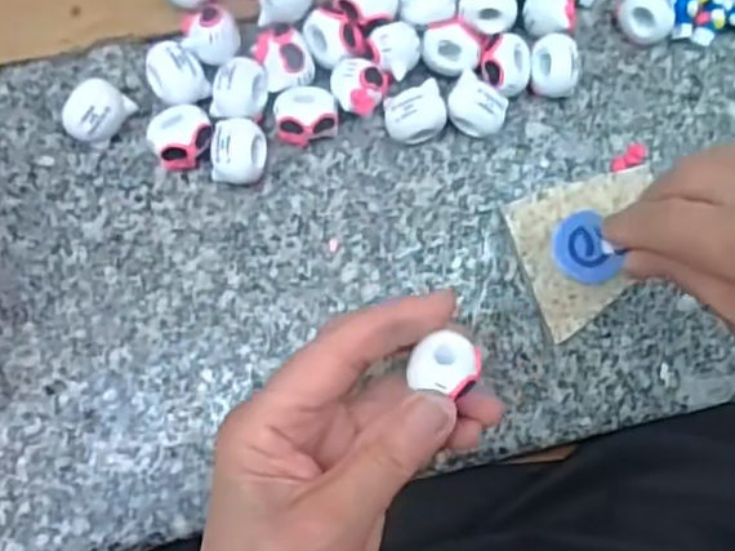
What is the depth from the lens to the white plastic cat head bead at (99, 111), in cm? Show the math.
Edges: (117, 87), (71, 137)
Real span across the view ~ 2.8 cm
Span in the image = sqrt((117 - 71)**2 + (137 - 87)**2) = 68 px
Focal length ~ 780 px
Depth = focal length * real span / span in the image = 780 * 2.8 / 68 = 32.1 cm
